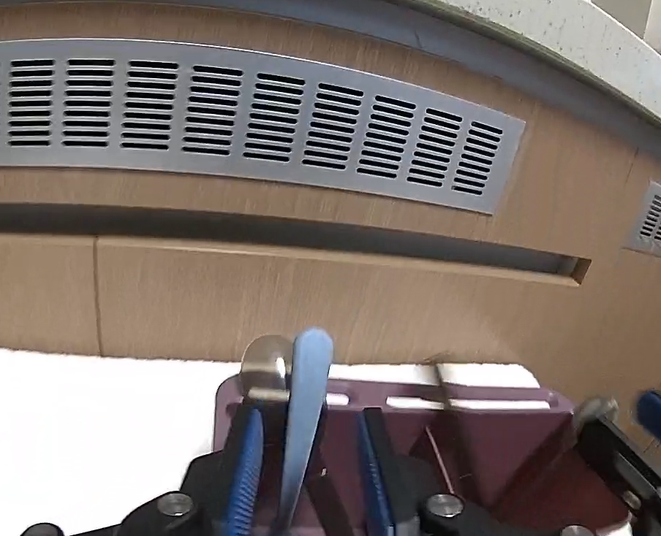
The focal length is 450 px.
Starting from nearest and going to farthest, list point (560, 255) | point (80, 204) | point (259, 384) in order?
point (259, 384) < point (80, 204) < point (560, 255)

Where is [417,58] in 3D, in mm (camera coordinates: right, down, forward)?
(57, -135, 264)

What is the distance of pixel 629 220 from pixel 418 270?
0.824 feet

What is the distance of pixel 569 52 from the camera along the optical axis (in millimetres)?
258

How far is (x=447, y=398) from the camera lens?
202 millimetres

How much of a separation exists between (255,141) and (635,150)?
349 mm

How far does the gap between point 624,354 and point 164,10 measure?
2.119ft

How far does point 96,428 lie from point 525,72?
0.39 metres

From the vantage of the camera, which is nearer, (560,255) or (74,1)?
(74,1)

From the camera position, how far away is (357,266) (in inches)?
13.16

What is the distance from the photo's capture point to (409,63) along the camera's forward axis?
265 millimetres

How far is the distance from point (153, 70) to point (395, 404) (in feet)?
0.72

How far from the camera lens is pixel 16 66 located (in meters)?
0.20

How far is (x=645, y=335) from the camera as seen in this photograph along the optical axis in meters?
0.52

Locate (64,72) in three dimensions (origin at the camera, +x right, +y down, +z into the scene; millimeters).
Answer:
(-150, -116, 209)

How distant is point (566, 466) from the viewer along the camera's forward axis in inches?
7.63

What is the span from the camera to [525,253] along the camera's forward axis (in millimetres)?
384

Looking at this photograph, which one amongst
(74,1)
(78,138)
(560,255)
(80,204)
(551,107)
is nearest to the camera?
(74,1)

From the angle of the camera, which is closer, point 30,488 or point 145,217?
point 30,488

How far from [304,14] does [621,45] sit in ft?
0.79

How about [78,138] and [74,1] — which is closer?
[74,1]

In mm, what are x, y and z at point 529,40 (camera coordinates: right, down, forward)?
(133, -152, 251)

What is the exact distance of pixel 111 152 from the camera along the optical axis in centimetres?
24.2
